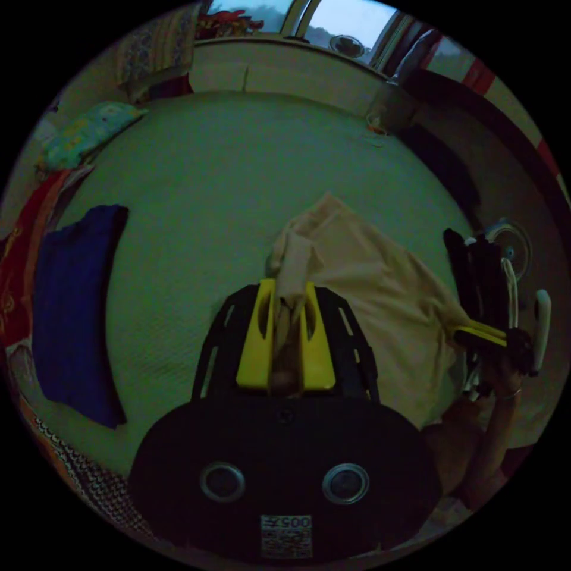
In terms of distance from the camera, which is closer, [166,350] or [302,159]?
[166,350]

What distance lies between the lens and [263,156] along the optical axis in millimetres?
442

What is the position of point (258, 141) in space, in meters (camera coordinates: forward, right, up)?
(0.471, -0.109, 0.553)

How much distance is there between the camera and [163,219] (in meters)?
0.31

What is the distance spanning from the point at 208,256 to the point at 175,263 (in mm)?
70

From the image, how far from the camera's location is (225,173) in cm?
38.4

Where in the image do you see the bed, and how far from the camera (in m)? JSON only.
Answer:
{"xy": [225, 178], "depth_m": 0.378}

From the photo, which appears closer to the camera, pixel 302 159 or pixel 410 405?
pixel 410 405

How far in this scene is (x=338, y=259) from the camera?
1.178 ft

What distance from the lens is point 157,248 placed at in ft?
0.94

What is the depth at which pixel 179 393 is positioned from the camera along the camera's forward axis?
0.739 ft

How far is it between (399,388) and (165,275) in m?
0.56

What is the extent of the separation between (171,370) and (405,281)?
0.57 m

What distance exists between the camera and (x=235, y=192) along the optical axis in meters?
0.37

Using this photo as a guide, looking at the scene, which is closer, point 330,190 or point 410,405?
point 410,405

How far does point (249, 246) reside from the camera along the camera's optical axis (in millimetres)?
330

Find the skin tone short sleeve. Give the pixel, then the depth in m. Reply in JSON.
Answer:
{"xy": [363, 285], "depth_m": 0.352}

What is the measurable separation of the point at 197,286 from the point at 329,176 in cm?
51.4

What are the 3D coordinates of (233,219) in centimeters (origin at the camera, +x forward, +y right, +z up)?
(34.2, -12.1, 15.8)
